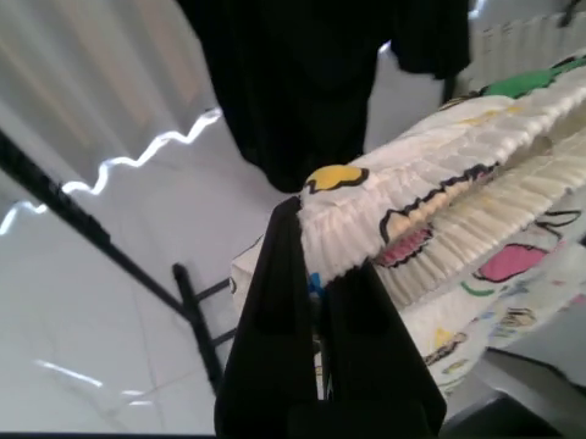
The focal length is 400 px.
**Question:** For this image, is the camera closer to the spot at pixel column 222, row 159 or not, when compared with the spot at pixel column 197, row 414? Write 1 for yes and 0 for no.
**Answer:** 0

**Question:** What's the distance to the spot at pixel column 39, row 398 from the camera position, in centimeters?
**Answer:** Around 101.7 centimetres.

**Question:** How far off is the spot at pixel column 20, row 365 from whoever took this picture, in centimeters?
**Answer:** Around 106.9 centimetres.

**Question:** How far is the spot at pixel column 490, row 45 beyond the spot at pixel column 569, row 411 as seen from the camera, in centimeters?
**Answer:** Around 20.0 centimetres.

**Question:** distance camera the spot at pixel column 71, row 374
In centimeters, please.
**Answer:** Around 104.6 centimetres.

**Question:** Distance, the spot at pixel column 197, row 414 to the spot at pixel column 222, row 159, in centimeters?
**Answer:** Around 77.2 centimetres.

**Question:** Distance from the spot at pixel column 569, row 411 to the spot at pixel column 20, row 365, in centimeters?
**Answer:** Around 128.0 centimetres.

